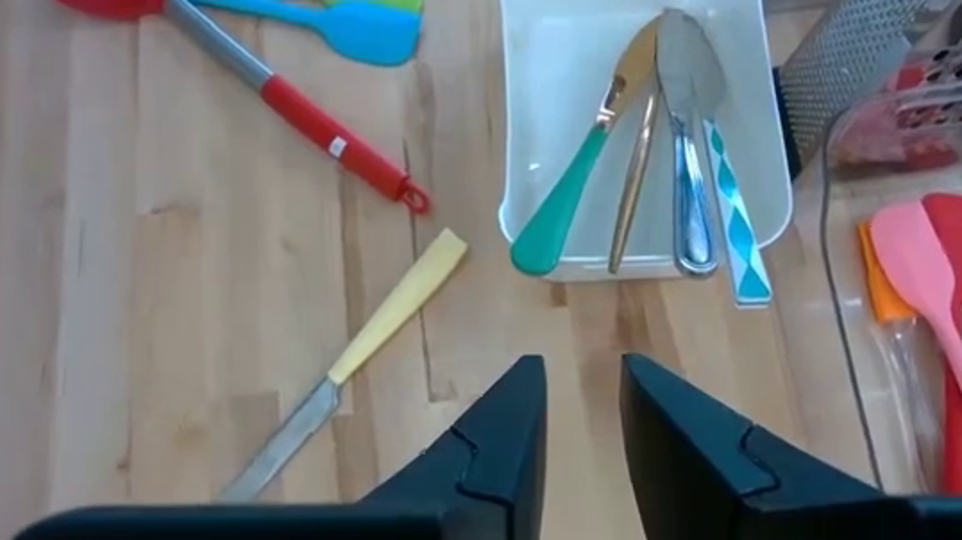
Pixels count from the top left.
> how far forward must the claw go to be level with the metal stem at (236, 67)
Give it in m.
0.309 m
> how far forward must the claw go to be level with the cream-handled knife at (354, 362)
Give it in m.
0.201 m
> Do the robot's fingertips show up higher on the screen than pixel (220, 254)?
no
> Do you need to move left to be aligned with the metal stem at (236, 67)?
yes
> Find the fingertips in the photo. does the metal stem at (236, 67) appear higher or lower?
higher
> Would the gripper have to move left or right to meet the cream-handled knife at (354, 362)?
left
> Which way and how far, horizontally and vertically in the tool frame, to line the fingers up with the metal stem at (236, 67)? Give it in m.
0.207 m to the left, 0.057 m up
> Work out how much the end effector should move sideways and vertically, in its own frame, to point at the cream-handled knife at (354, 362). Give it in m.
0.115 m to the left, 0.102 m down
